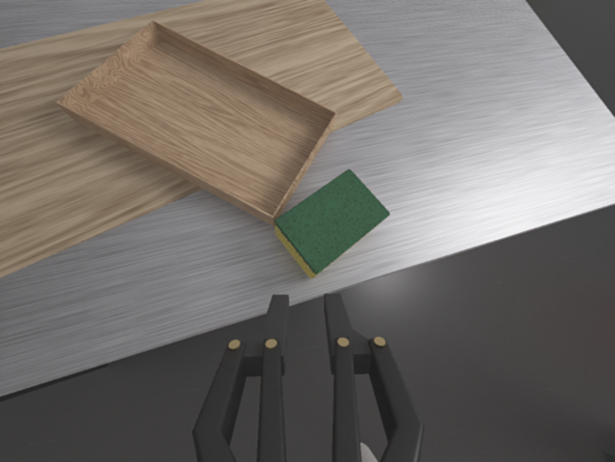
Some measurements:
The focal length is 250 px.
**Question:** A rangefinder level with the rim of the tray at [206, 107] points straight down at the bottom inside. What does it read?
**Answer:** Approx. 2.3 cm

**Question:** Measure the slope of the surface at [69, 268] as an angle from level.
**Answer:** Approx. 0 deg

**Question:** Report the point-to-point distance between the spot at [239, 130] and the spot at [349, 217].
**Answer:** Approx. 16.7 cm

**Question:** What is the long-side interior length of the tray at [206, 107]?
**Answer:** Approx. 24.4 cm

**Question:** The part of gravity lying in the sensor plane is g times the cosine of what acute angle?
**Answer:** Approx. 71 deg

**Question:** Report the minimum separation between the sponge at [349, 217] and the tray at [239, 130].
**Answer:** Approx. 0.6 cm

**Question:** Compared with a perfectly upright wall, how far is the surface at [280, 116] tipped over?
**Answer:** Approx. 90 deg

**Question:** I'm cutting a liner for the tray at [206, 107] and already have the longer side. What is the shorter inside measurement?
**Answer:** Approx. 14.5 cm

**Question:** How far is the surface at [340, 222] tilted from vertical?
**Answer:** Approx. 90 deg

